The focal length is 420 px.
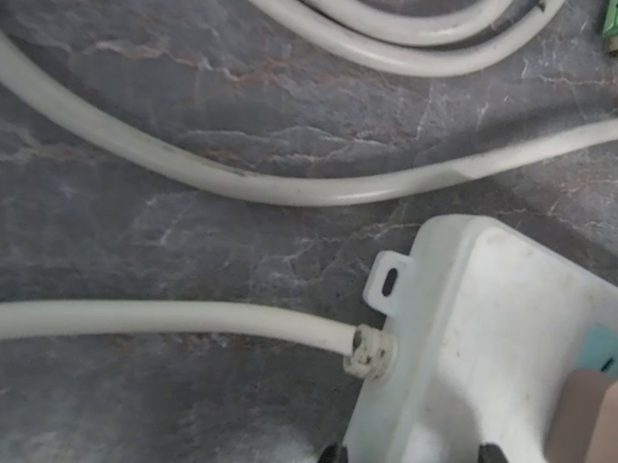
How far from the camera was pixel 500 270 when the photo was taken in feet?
0.294

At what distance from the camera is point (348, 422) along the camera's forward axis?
0.375 feet

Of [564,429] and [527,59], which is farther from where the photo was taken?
[527,59]

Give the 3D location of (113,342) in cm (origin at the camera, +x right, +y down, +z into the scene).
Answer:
(-4.1, 2.3, 10.4)

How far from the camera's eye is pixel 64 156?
0.335 ft

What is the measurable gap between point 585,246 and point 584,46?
66 millimetres

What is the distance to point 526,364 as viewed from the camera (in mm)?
91

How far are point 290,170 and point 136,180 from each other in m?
0.034

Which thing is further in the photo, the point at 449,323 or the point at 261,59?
the point at 261,59

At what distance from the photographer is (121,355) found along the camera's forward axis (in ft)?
0.344

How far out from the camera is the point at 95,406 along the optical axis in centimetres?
10.4

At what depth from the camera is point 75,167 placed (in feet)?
0.337

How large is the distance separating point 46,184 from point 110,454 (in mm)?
57

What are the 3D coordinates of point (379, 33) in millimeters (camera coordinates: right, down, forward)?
(19, -49, 108)

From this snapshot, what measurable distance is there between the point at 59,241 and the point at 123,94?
0.032 m

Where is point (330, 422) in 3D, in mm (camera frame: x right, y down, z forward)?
(7, 48, 114)

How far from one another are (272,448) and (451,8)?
12.5 centimetres

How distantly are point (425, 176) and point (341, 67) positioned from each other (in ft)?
0.116

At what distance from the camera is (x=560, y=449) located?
0.291 feet

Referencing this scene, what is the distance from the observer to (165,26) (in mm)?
105
